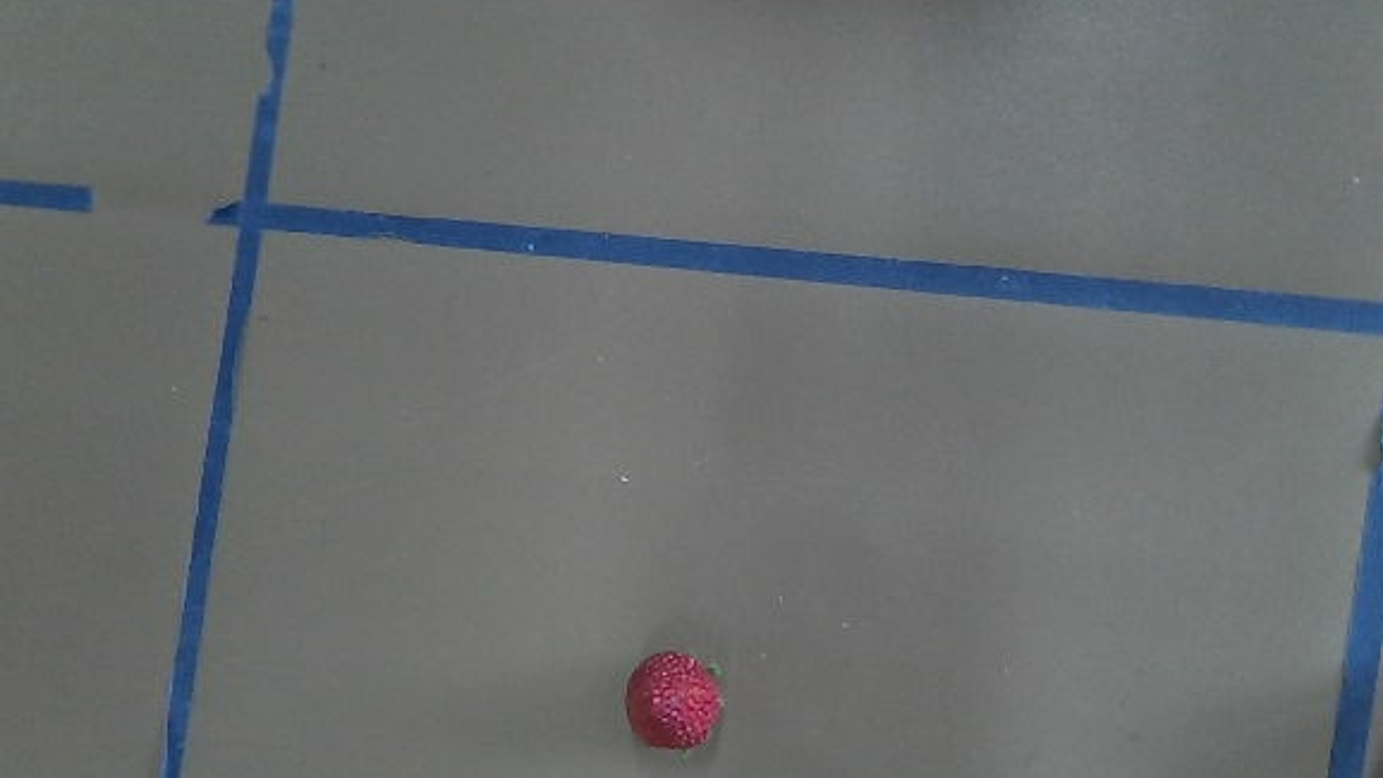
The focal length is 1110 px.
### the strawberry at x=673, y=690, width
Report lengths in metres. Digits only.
0.030

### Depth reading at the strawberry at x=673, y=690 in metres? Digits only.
0.353

